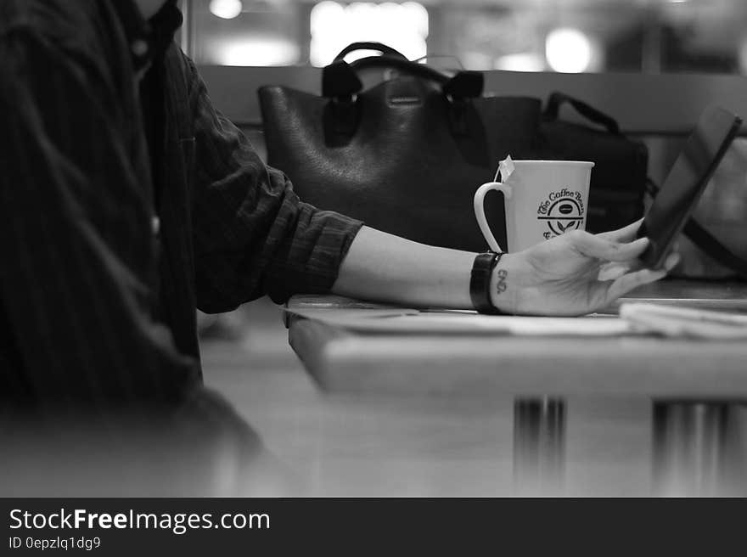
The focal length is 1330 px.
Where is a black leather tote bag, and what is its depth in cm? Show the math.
Position in the image: (399, 145)
Edge pixels: (264, 125), (534, 155)
Apparent span = √((534 - 264)² + (155 - 125)²) = 272 px
Physical span ≈ 39.2 cm
Depth = focal length · physical span / apparent span = 1330 · 39.2 / 272 = 191.7 cm
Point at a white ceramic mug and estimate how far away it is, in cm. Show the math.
Position in the image: (538, 201)
Edge pixels: (480, 229), (591, 177)
Apparent span = √((591 - 480)² + (229 - 177)²) = 123 px
Physical span ≈ 13.5 cm
Depth = focal length · physical span / apparent span = 1330 · 13.5 / 123 = 146.0 cm
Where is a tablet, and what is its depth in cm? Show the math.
Position in the image: (687, 182)
Edge pixels: (644, 261), (726, 110)
Apparent span = √((726 - 644)² + (261 - 110)²) = 172 px
Physical span ≈ 15.6 cm
Depth = focal length · physical span / apparent span = 1330 · 15.6 / 172 = 120.6 cm
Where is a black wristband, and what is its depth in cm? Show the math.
Position in the image: (483, 282)
Edge pixels: (481, 312), (486, 251)
Apparent span = √((486 - 481)² + (312 - 251)²) = 61 px
Physical span ≈ 6.4 cm
Depth = focal length · physical span / apparent span = 1330 · 6.4 / 61 = 139.5 cm
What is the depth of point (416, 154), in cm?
192.8
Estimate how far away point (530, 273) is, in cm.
135.0
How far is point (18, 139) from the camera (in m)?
1.061
